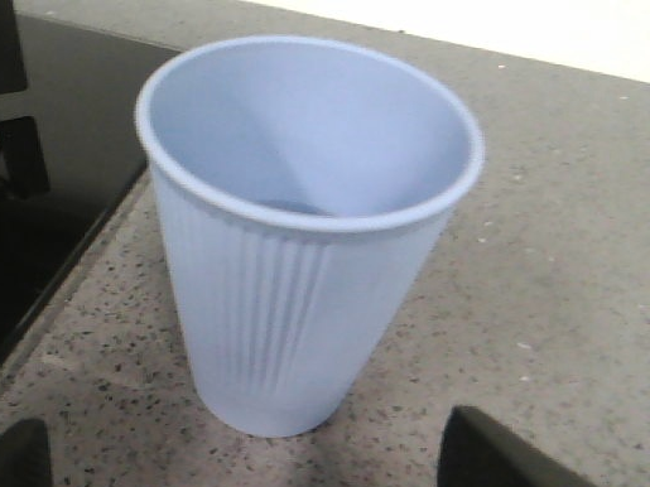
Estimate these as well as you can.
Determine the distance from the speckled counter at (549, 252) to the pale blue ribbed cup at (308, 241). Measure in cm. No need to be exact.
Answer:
around 20 cm
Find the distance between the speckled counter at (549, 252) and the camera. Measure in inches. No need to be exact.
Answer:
around 11 in
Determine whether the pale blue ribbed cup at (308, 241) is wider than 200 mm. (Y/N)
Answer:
N
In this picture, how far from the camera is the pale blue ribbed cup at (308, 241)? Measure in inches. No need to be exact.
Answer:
around 5 in
